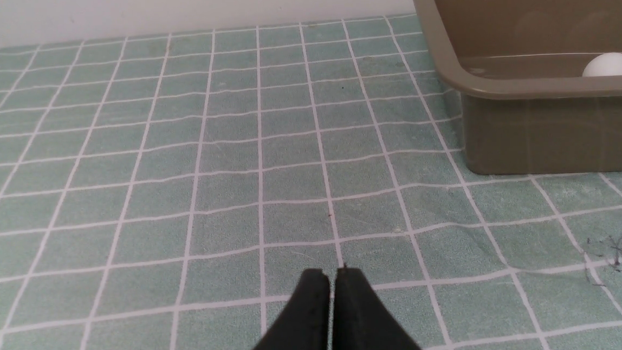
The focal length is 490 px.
- Find the real distance, not the image one, between pixel column 92, row 349 and pixel column 305, row 117. Report lengths in cm. Return JSON.
- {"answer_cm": 23.7}
- Distance between pixel column 573, row 248 and pixel column 503, row 63 please
Report lengths in cm. Return JSON.
- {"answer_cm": 22.9}
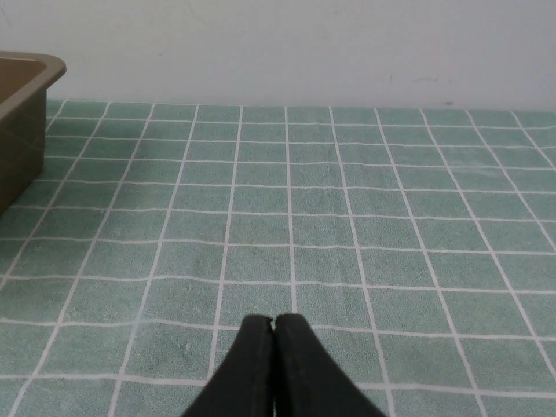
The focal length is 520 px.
- Find the real distance, not the image one, between pixel column 286, row 172 and pixel column 310, row 367. Report lengths in cm. Return JSON.
- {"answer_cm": 38.0}
- Distance between pixel column 366, row 249 and pixel column 420, row 94 please
Report lengths in cm. Return JSON.
- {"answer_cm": 26.3}
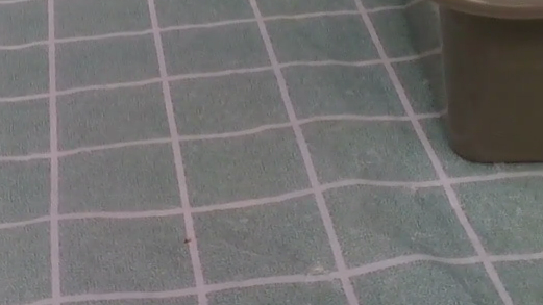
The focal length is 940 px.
- Find the real distance, not the image one, between pixel column 342, row 291 and pixel column 489, row 302. Report lengths in cm. Return JSON.
- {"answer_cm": 4.5}
- Distance between pixel column 164, row 237 and pixel column 106, row 230 please
Report lengths in cm. Return JSON.
- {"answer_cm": 2.1}
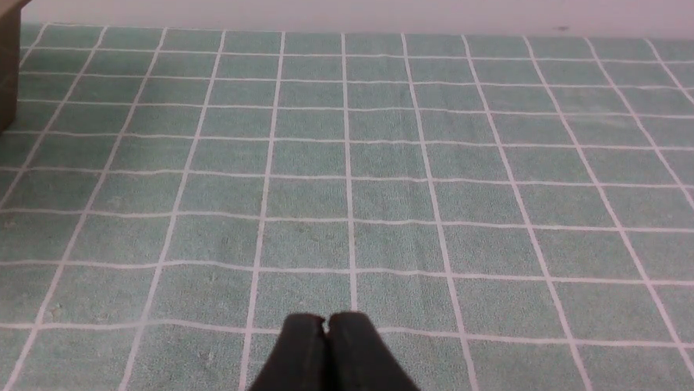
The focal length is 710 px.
- Find the real distance, not the image one, between pixel column 462, row 55 and pixel column 100, row 70. Report lengths in cm. Return JSON.
- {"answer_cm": 27.0}
- Distance between pixel column 571, row 185 and pixel column 645, row 113 please
Report lengths in cm. Return JSON.
- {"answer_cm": 10.3}
